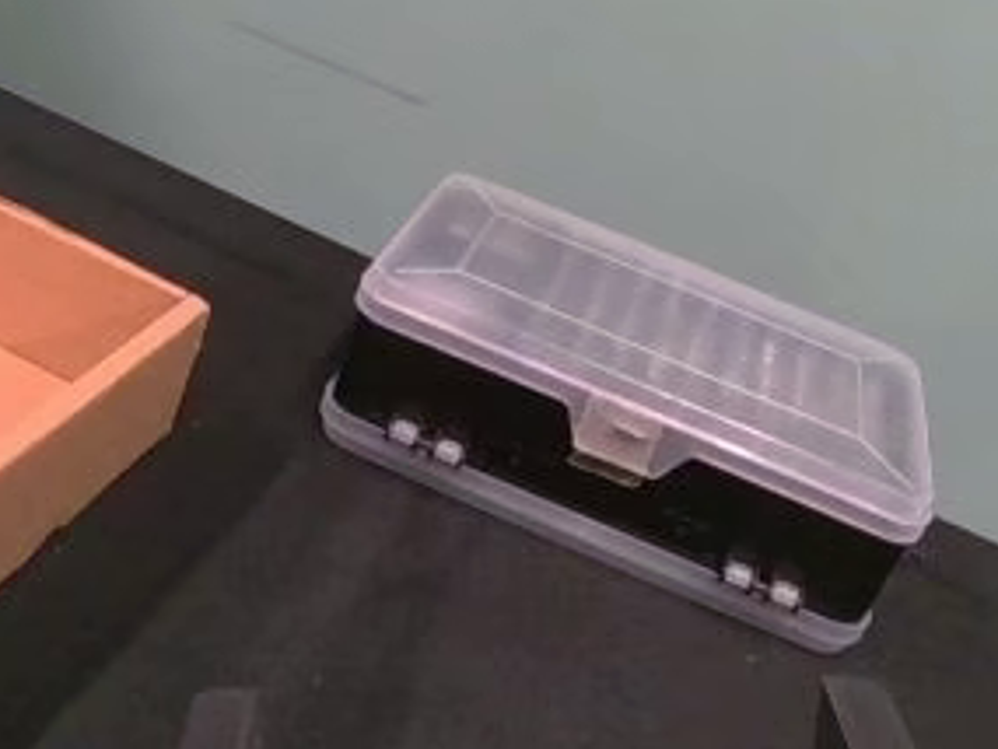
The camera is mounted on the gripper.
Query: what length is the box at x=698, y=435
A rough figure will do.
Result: 152 mm
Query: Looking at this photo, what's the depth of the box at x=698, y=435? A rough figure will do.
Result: 344 mm
